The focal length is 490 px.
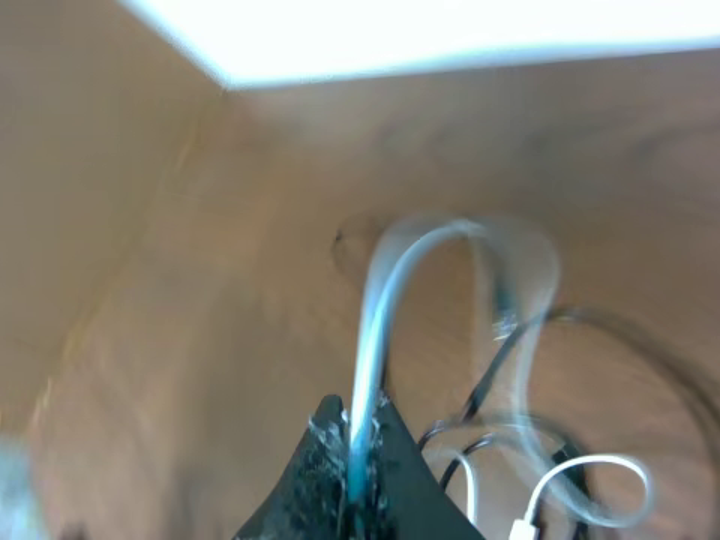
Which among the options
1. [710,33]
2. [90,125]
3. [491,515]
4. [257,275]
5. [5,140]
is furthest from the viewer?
[90,125]

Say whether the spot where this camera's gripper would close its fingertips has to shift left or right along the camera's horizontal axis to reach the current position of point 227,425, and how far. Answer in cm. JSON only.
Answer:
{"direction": "left", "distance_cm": 14.7}

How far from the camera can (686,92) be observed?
38.2 centimetres

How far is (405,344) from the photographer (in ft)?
1.462

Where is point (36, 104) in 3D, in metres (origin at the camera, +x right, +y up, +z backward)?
(-0.532, 0.273, -0.776)

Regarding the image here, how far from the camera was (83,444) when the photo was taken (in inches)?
28.99

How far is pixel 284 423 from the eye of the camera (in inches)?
19.56

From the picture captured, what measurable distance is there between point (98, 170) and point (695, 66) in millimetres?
879

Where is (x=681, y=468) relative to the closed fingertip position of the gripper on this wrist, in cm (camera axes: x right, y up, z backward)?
(19.1, -8.2, -19.4)

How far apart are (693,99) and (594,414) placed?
0.825 ft

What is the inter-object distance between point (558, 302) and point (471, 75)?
29.3cm

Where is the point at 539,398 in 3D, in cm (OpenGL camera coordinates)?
(12.9, -9.2, -35.4)

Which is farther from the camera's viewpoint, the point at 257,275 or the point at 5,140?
the point at 5,140

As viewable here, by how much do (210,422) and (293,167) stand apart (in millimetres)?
357

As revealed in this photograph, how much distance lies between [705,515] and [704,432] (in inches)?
1.75

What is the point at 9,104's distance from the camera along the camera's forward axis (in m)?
0.753

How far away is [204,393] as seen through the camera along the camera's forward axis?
0.598 m

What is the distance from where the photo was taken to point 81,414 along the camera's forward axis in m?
0.782

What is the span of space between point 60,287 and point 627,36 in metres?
0.932

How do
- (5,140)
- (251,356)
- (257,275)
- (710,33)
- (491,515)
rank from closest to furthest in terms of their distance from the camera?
(491,515) < (710,33) < (251,356) < (257,275) < (5,140)

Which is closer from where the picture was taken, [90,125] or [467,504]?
[467,504]

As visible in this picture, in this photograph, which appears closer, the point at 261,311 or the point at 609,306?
the point at 609,306

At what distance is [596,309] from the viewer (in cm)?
35.6

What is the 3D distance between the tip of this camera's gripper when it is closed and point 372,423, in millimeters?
15

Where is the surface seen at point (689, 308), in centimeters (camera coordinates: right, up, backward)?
(21.3, -2.5, -32.0)

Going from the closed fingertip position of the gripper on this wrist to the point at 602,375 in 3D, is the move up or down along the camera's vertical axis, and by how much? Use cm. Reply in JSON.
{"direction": "down", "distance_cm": 3.7}

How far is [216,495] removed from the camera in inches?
20.22
